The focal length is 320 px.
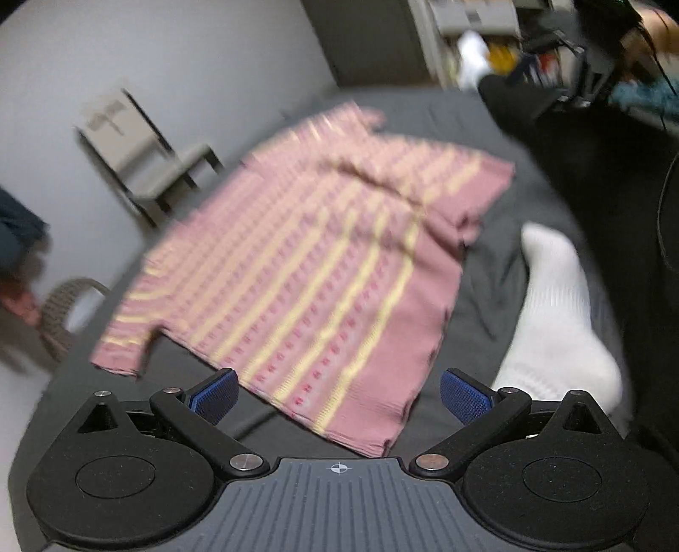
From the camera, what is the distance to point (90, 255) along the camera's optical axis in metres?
1.39

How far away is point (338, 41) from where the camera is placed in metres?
2.09

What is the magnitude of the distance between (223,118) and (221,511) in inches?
90.42

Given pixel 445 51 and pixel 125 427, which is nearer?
pixel 125 427

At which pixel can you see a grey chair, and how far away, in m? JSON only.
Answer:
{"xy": [136, 153], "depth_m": 1.368}

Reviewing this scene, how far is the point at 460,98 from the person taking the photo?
638 mm

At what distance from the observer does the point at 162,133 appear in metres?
1.52

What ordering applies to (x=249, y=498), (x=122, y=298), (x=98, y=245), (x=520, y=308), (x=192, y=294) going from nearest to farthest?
(x=249, y=498)
(x=520, y=308)
(x=192, y=294)
(x=122, y=298)
(x=98, y=245)

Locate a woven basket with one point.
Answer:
(63,314)

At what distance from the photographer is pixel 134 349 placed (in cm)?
44.3

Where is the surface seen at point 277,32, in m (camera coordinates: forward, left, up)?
(1.867, 0.473, 2.140)

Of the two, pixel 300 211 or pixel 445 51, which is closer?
pixel 300 211

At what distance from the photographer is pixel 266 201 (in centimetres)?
55.1

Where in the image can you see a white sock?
[556,314]

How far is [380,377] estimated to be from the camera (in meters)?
0.31

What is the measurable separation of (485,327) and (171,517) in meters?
0.32

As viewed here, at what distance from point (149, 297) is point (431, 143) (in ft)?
1.93

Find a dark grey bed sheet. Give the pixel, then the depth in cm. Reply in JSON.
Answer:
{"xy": [492, 271], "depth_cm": 33.2}

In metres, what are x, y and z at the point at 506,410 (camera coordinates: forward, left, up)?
(0.081, -0.050, -0.033)

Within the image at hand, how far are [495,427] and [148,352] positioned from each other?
0.50 metres

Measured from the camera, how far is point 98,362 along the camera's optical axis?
1.525 feet
